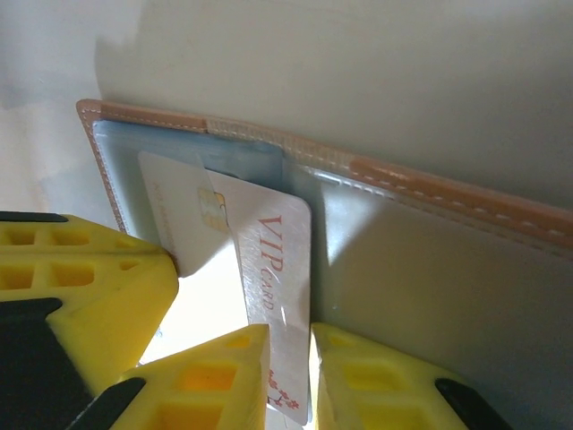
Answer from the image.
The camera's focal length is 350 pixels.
I'd like to know which is nearer the camera: the sleeve @ <394, 260> or point <294, 417>.
a: the sleeve @ <394, 260>
b: point <294, 417>
a
Guess how far point <263, 315> is from the lens.
a: 0.052 m
b: 0.097 m
c: 0.028 m
d: 0.015 m
b
In this picture, how far from the camera is point <146, 119>?
a: 0.100 m
b: 0.049 m
a
Work out whether point <110, 188> or point <120, 373> is the more distant one.
a: point <120, 373>
b: point <110, 188>
b
How far is point <294, 417> located from the sleeve @ <394, 260>?
a: 0.074 m
b: 0.112 m
a
